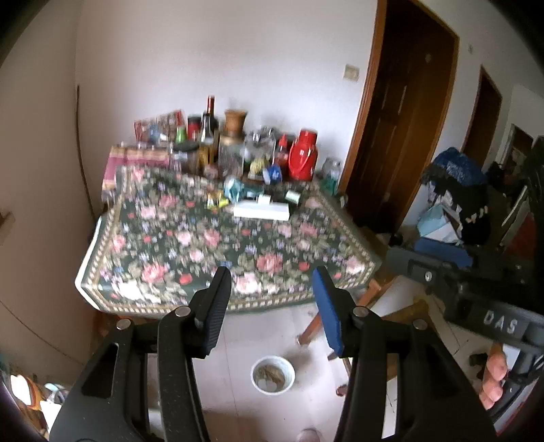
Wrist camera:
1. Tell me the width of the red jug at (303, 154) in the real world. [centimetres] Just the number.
10.2
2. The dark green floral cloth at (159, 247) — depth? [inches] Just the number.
17.6
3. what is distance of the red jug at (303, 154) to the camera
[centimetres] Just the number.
71.6
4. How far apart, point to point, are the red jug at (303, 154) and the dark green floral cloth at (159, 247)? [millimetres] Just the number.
554
